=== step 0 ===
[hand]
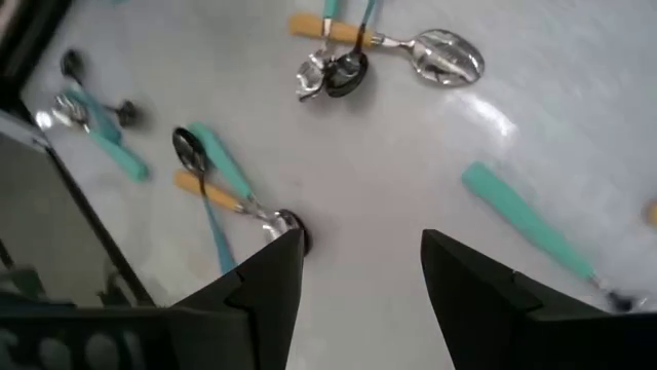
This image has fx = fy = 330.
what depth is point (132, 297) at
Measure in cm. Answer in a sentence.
From where the picture was taken, point (132, 297) is about 39 cm away.
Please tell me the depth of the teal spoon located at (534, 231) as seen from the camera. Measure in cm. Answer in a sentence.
From the lens, the teal spoon located at (534, 231) is about 25 cm away.
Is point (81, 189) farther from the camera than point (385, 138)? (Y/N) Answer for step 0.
Y
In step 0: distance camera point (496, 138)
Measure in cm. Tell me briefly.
Point (496, 138) has a depth from the camera of 27 cm.
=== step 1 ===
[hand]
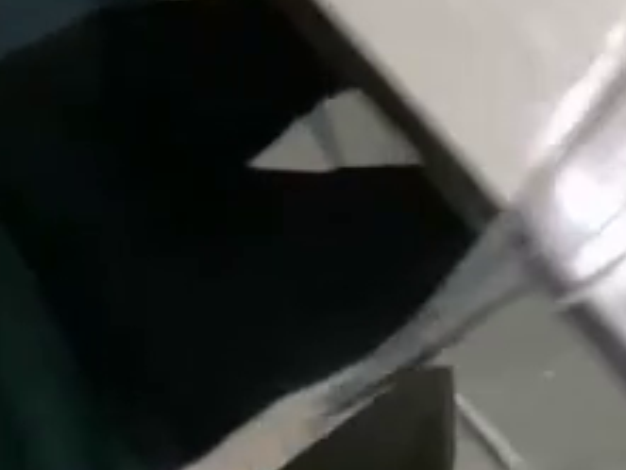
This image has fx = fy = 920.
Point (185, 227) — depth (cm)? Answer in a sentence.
Relative to the camera, point (185, 227) sits at a depth of 66 cm.
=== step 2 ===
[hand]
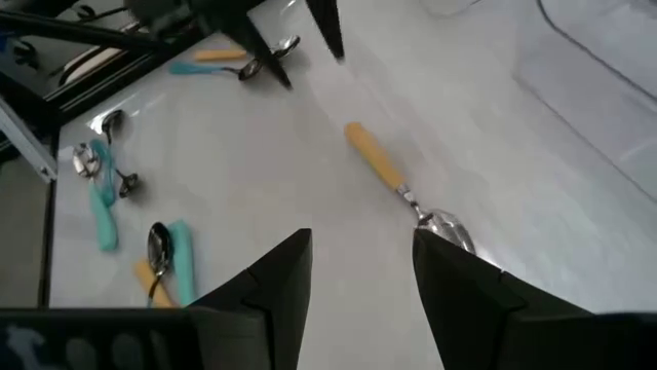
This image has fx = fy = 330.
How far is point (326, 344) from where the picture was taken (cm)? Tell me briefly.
The camera is separated from point (326, 344) by 27 cm.
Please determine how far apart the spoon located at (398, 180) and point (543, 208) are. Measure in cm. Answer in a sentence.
As the crow flies, the spoon located at (398, 180) to point (543, 208) is 12 cm.
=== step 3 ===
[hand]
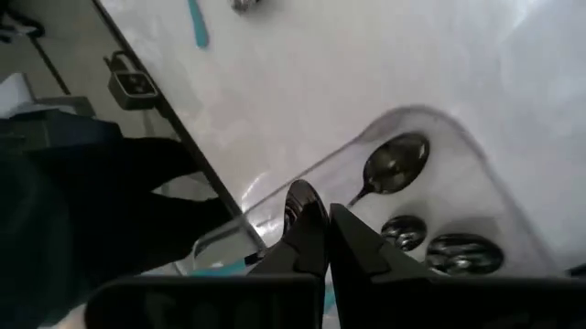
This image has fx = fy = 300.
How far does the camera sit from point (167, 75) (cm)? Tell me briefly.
The camera is separated from point (167, 75) by 40 cm.
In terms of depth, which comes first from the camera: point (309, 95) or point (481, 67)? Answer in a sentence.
Looking at point (309, 95) and point (481, 67), the camera sits closer to point (481, 67).
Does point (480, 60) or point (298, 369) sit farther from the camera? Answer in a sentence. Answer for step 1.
Comparing how far point (480, 60) and point (298, 369) are from the camera, the farther is point (298, 369).
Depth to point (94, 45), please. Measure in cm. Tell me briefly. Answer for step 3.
From the lens, point (94, 45) is about 182 cm away.
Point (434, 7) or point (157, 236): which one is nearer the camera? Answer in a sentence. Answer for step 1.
Between point (434, 7) and point (157, 236), the lens is nearest to point (434, 7).
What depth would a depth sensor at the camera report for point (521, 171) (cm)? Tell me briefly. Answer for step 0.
In camera coordinates, point (521, 171) has a depth of 26 cm.
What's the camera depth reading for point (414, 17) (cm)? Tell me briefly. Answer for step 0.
The camera depth at point (414, 17) is 30 cm.
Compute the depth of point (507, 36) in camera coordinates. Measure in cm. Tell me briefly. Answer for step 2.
Point (507, 36) appears at a camera distance of 36 cm.
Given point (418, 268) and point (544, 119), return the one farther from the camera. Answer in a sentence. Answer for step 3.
Between point (418, 268) and point (544, 119), the one lying at greater depth is point (544, 119).
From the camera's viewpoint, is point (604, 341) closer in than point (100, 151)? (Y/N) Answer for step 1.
Y
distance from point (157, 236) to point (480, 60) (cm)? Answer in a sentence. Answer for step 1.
Measured in 3D, the distance from point (157, 236) to point (480, 60) is 41 cm.
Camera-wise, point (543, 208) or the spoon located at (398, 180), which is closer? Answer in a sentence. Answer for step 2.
Of the spoon located at (398, 180) and point (543, 208), the one nearer the lens is point (543, 208).
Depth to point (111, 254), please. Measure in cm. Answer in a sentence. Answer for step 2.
From the look of it, point (111, 254) is 39 cm from the camera.
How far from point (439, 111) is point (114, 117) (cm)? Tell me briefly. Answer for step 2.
The distance from point (114, 117) to point (439, 111) is 47 cm.
